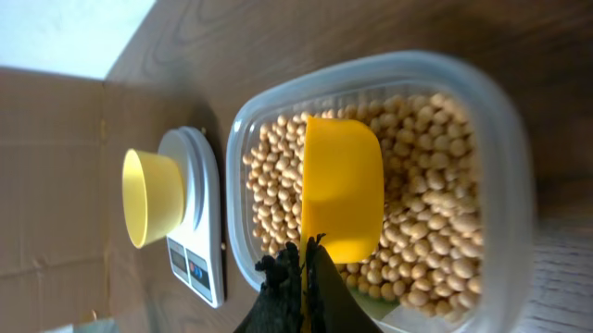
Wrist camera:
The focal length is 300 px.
Question: Hit the scale at (x=195, y=239) sideways toward the farthest side edge of the frame. Which way is that, right or left?
A: right
B: left
Answer: A

Question: If the two vertical halves of the frame changed places, would the scale at (x=195, y=239) be found to the left of the centre line?
A: no
B: yes
Answer: A

